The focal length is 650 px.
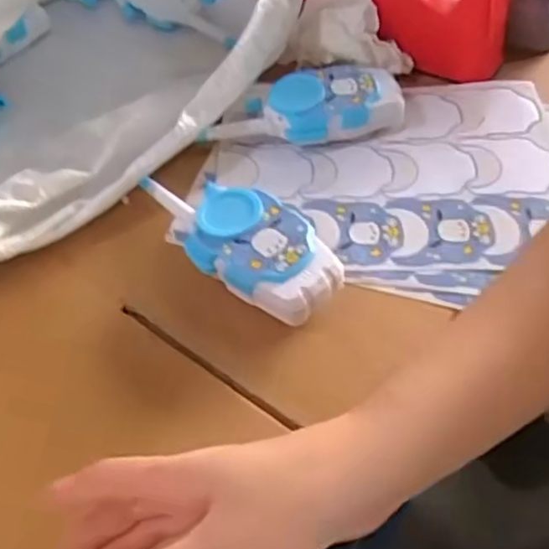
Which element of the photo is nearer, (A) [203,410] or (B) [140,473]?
(B) [140,473]

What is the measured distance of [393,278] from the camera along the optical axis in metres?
0.438

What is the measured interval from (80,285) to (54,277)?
2.0cm

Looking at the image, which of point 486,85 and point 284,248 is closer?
point 284,248

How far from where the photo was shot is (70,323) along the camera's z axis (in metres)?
0.425

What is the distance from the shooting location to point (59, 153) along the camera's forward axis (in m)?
0.482

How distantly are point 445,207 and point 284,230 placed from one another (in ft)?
0.417

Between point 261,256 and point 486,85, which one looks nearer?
point 261,256

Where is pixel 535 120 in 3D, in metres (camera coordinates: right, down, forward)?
(0.206, -0.125, 0.515)

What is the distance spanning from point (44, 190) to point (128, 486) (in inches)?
9.55

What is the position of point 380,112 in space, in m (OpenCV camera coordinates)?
(0.083, -0.128, 0.498)

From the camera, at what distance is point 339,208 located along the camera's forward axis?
0.474 m

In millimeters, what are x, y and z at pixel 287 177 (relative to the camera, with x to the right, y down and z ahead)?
(10, -77, 492)

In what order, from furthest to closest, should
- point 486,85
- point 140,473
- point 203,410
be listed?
point 486,85 > point 203,410 > point 140,473

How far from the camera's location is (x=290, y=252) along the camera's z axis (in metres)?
0.408

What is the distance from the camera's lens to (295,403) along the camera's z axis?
0.389 m

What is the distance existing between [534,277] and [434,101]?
26.1 cm

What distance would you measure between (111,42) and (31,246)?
276mm

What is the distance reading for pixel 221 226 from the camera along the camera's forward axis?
0.423 meters

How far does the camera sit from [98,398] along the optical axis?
15.79 inches

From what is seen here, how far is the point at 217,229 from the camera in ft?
1.383

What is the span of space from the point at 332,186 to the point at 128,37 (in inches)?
11.56

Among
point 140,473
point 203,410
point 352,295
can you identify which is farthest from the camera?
point 352,295
